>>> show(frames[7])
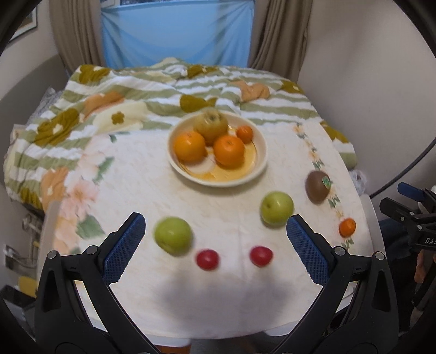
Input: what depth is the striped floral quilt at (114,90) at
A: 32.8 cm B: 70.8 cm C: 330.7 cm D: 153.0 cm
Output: B
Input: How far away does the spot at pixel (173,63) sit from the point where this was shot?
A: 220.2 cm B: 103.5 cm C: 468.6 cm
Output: B
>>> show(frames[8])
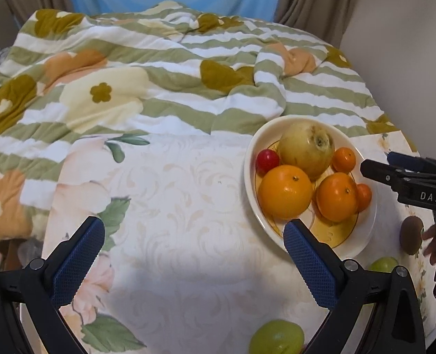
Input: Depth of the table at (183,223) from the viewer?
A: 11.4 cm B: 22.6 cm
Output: B
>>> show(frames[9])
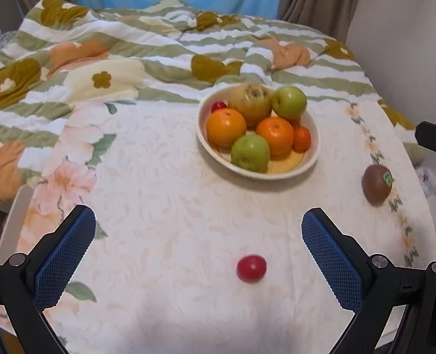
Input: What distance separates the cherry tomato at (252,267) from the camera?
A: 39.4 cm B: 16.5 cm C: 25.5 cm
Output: C
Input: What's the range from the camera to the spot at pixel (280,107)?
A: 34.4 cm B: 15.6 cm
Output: A
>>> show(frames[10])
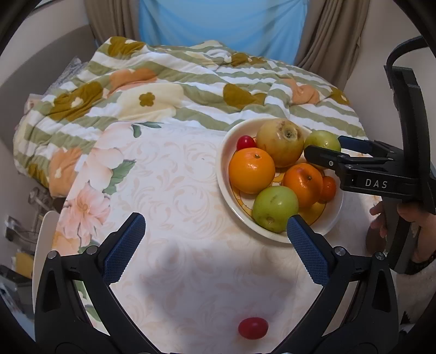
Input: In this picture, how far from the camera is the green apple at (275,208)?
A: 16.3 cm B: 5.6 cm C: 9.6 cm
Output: A
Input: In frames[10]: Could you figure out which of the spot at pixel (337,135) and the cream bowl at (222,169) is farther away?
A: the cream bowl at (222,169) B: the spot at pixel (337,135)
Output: B
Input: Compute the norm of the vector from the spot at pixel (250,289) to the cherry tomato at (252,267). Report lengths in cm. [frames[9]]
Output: 3.2 cm
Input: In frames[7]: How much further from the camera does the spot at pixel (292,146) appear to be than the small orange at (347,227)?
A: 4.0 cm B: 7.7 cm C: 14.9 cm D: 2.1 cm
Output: C
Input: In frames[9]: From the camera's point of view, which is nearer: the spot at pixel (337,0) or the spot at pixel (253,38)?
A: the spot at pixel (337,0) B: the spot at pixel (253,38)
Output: B
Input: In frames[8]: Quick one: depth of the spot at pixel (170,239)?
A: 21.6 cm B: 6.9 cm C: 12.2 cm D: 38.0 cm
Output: A
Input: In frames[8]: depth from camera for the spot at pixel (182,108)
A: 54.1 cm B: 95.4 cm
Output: A
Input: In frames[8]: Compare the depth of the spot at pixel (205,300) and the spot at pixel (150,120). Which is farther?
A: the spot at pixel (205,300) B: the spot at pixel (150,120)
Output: B
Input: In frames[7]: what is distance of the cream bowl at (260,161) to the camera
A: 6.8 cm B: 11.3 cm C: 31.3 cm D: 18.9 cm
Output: C
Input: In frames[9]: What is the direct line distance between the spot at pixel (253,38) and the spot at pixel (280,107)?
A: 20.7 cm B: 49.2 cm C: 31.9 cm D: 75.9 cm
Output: D
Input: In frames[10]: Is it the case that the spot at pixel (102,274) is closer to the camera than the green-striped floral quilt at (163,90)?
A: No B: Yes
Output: B
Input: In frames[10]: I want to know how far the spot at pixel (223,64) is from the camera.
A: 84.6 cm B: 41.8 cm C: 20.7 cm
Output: A
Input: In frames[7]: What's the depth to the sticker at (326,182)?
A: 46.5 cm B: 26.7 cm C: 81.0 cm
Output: B
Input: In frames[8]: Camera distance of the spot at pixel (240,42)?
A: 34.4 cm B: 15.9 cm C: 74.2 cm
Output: C
